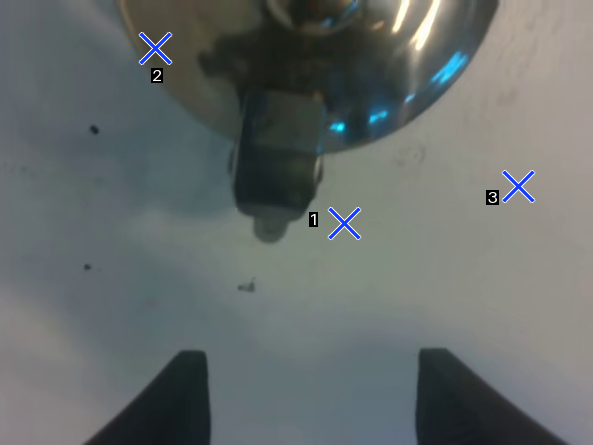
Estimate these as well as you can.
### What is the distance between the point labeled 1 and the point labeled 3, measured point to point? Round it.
7 cm

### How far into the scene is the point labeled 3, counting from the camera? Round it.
That's 22 cm.

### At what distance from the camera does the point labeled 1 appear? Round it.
It's about 23 cm away.

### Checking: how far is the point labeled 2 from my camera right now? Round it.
12 cm or so.

